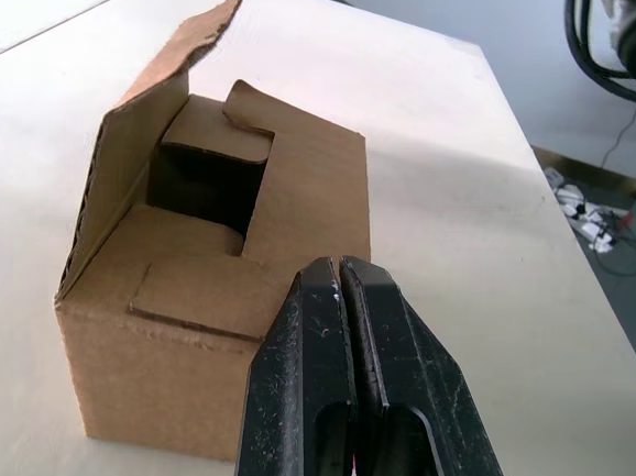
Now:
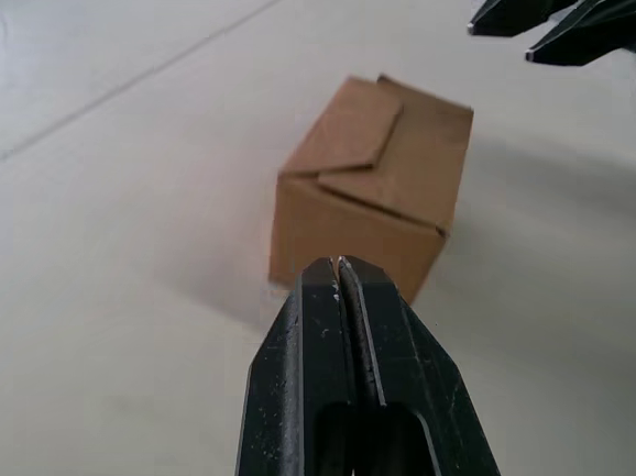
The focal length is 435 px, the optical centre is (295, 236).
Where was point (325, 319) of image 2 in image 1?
on the gripper
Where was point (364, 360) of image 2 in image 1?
on the gripper
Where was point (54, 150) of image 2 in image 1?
out of view
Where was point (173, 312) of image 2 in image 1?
out of view
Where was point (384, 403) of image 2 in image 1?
on the gripper
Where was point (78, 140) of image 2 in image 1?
out of view
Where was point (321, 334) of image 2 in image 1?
on the gripper
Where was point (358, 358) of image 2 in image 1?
on the gripper
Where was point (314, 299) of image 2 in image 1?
on the gripper
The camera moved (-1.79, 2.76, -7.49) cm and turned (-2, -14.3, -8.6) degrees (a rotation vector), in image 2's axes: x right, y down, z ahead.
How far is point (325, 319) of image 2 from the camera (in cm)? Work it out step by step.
Same point in image 1: it moves with the camera, so can't triangulate
Depth ≈ 6.8 cm
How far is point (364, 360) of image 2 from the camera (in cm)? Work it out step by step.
Same point in image 1: it moves with the camera, so can't triangulate
Depth ≈ 6.3 cm
